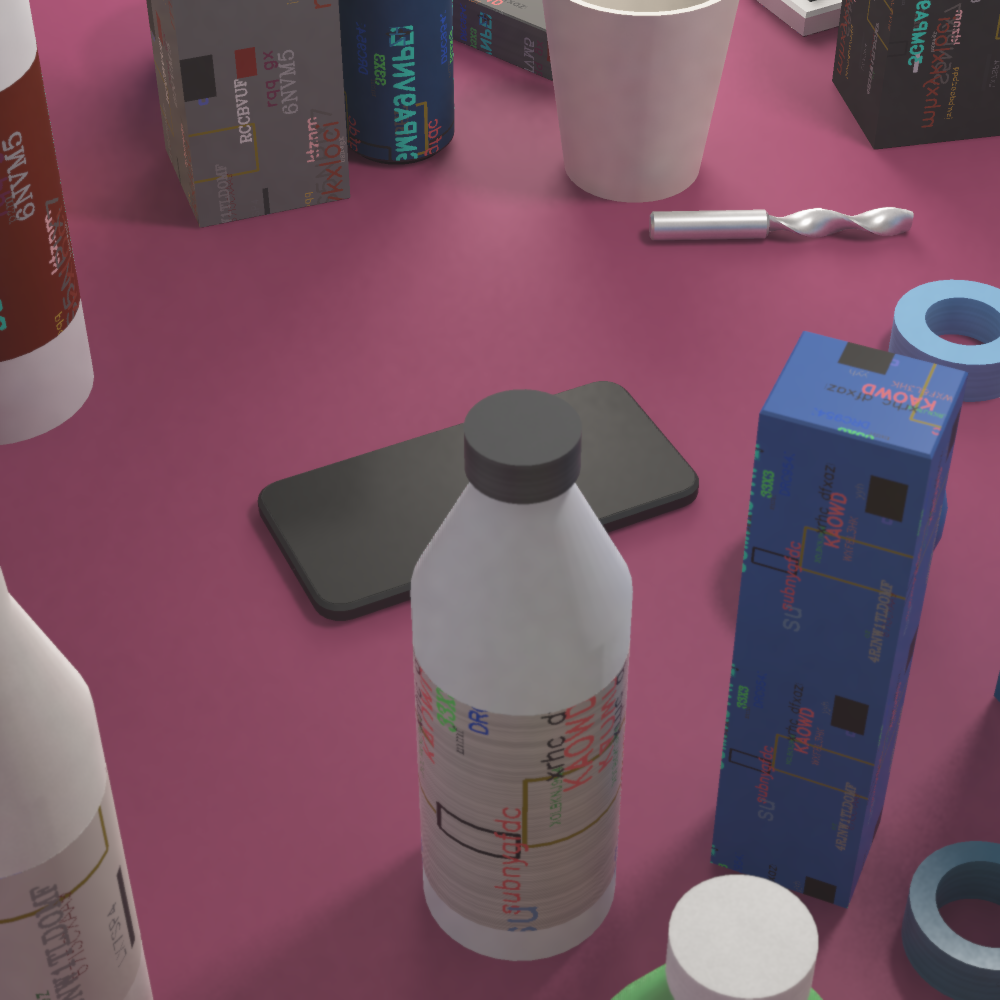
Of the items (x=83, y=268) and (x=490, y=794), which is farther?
(x=83, y=268)

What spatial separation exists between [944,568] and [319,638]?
229 mm

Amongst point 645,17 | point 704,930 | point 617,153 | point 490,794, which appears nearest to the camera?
point 704,930

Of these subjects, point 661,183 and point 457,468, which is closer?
point 457,468

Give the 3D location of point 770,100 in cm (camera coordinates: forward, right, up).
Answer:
(98.5, 13.1, 19.3)

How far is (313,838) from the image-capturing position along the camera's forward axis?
0.653 metres

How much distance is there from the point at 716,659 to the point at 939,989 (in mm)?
147

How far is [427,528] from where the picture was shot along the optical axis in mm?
749

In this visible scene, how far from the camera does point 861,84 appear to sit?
0.956m

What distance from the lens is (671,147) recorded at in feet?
2.952

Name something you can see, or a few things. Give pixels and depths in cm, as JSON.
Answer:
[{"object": "bottle", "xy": [520, 690], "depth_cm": 53.7}]

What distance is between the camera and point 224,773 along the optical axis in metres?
0.673

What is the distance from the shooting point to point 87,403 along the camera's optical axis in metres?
0.815

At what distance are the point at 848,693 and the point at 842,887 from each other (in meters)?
0.085

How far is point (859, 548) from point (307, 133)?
43.6cm

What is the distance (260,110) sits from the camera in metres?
0.877

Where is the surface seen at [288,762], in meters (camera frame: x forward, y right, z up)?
(0.676, -0.070, -0.087)

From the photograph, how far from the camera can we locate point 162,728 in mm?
688
